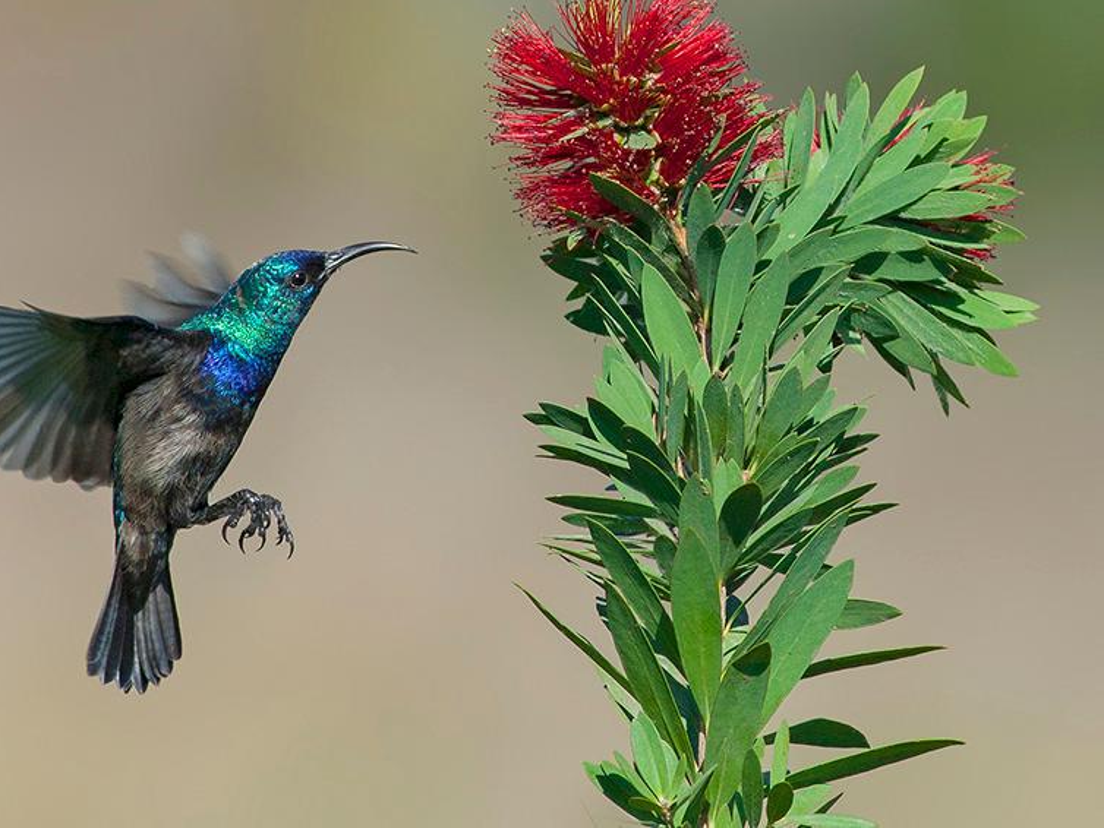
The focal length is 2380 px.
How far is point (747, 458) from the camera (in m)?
0.431
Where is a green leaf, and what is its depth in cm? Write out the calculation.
Location: (697, 594)
Edges: (694, 480), (706, 720)
Apparent size = √((706 − 694)² + (720 − 480)²) = 240 px
Physical size ≈ 4.1 cm
Depth = focal length × physical size / apparent size = 2380 × 4.1 / 240 = 40.7 cm
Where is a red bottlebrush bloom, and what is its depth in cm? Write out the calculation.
Location: (621, 98)
Edges: (495, 136), (744, 63)
Apparent size = √((744 − 495)² + (136 − 63)²) = 259 px
Physical size ≈ 5.2 cm
Depth = focal length × physical size / apparent size = 2380 × 5.2 / 259 = 47.8 cm
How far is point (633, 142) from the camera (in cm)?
46.9
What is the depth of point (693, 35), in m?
0.480
